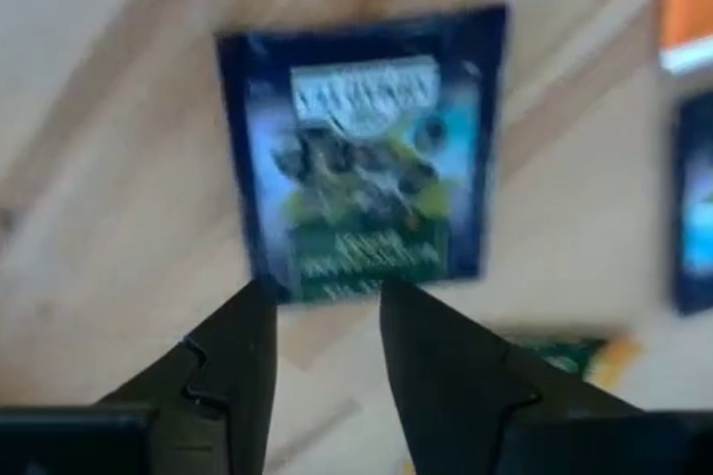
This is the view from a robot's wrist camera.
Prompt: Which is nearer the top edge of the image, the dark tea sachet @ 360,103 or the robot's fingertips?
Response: the dark tea sachet @ 360,103

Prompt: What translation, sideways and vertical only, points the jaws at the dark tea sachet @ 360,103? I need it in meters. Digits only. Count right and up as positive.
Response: (0.006, 0.038)

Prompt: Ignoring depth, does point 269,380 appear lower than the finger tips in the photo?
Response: yes

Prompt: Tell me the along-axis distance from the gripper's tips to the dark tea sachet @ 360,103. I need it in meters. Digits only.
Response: 0.026

